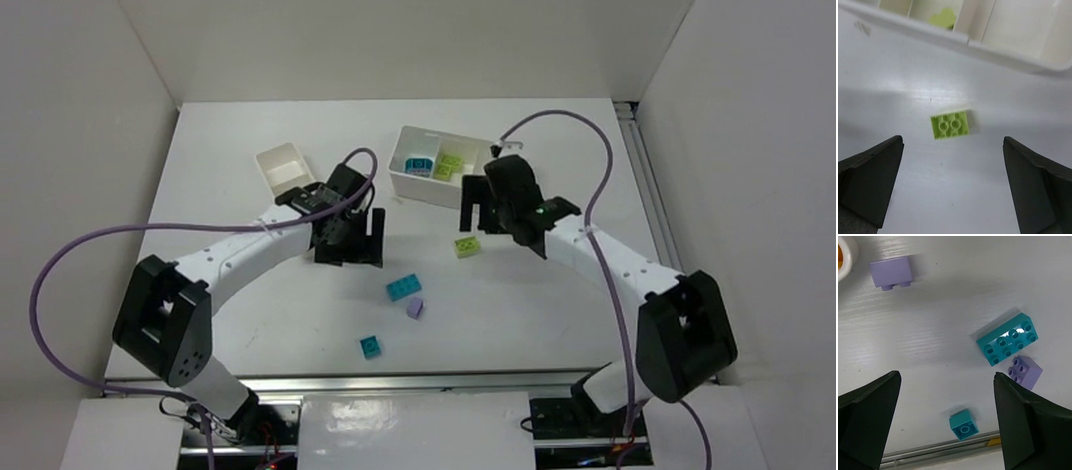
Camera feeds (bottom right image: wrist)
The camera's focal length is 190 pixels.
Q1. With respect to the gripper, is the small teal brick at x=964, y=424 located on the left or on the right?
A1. right

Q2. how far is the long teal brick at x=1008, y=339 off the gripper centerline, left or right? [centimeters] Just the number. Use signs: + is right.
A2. +6.9

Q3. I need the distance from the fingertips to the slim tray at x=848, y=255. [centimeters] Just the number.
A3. 10.4

